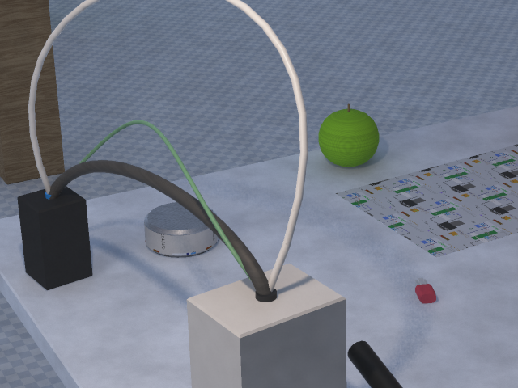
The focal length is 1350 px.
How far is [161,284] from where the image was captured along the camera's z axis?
148.7 centimetres

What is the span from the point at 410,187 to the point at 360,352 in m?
0.528

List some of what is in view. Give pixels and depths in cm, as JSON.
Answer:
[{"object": "plug", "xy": [425, 291], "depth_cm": 143.2}]

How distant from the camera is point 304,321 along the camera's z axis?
43.95 inches

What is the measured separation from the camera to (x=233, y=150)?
3463 mm

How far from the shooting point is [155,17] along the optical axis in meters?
4.550

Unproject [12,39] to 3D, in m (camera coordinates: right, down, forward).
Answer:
(-0.577, -0.363, 3.172)

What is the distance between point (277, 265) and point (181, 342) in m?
0.276

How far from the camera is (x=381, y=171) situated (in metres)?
1.753

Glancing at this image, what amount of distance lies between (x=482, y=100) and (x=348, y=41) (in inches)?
25.63

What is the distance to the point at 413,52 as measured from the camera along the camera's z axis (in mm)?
4140

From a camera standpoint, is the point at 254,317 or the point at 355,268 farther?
the point at 355,268

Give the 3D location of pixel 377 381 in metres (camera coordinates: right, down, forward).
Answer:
(0.103, 0.163, 1.180)

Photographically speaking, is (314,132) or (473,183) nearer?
(473,183)

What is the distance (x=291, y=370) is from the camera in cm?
112.7

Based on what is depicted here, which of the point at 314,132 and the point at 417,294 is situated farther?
the point at 314,132

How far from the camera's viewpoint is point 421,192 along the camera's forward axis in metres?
1.689

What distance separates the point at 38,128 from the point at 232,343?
2267 mm
